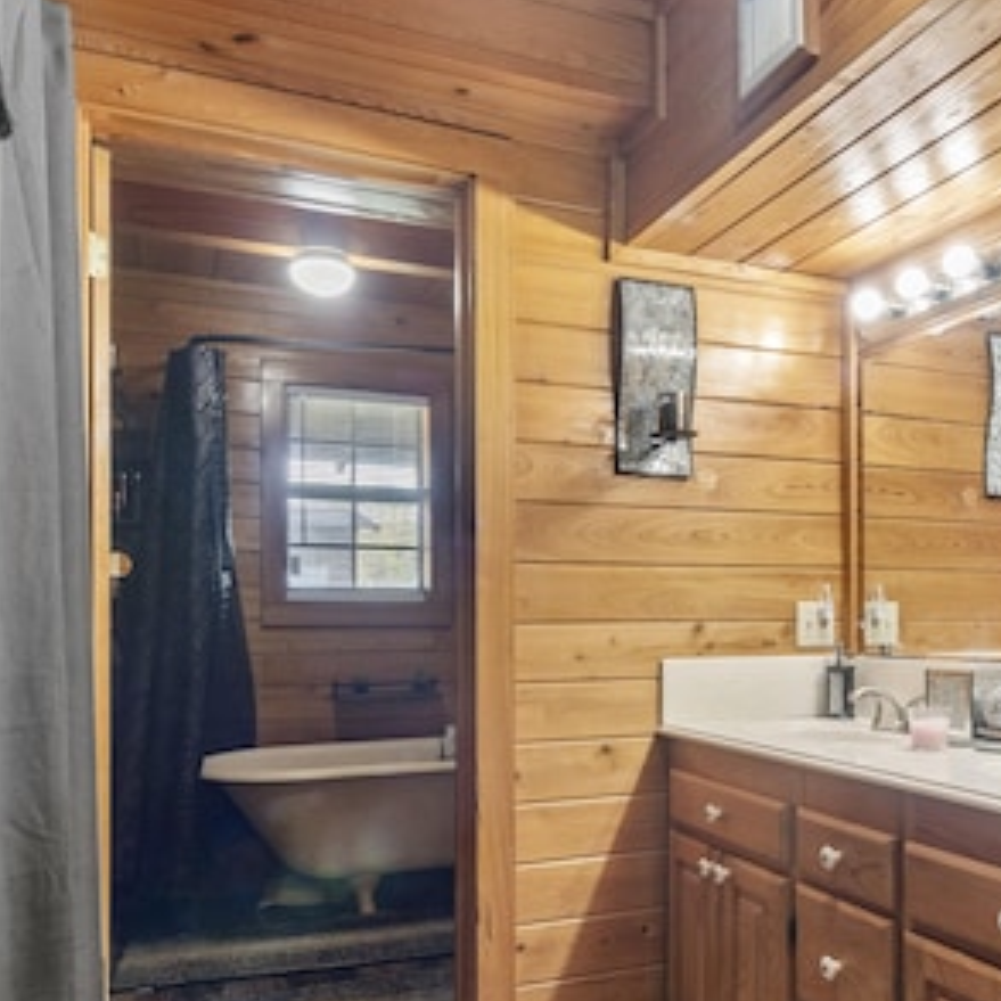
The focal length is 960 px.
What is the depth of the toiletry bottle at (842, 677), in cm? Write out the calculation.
Edges: (841, 645), (841, 719)
Real size ≈ 18.9 cm
Apparent size = 719 − 645 = 74 px
Distance = focal length × real size ÷ apparent size = 960 × 18.9 ÷ 74 = 245.2 cm
